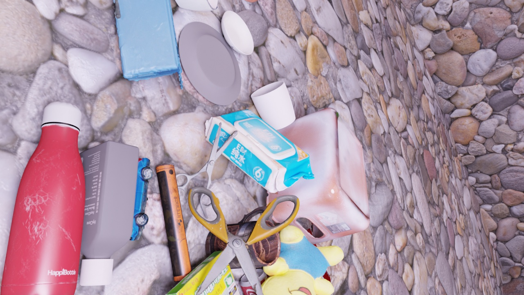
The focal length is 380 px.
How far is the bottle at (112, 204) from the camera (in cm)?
48.4
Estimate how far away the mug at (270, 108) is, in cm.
86.4
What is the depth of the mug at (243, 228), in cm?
66.0
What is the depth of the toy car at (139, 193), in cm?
54.2
